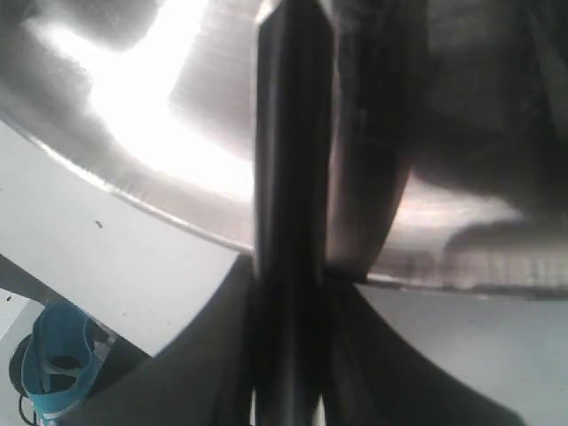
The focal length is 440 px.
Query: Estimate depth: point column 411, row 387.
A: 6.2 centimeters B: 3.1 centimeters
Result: A: 6.2 centimeters
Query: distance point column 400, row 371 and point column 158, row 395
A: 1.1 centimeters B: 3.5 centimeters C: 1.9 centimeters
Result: B: 3.5 centimeters
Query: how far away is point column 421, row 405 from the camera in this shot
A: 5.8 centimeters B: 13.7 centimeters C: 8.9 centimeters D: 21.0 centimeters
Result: A: 5.8 centimeters
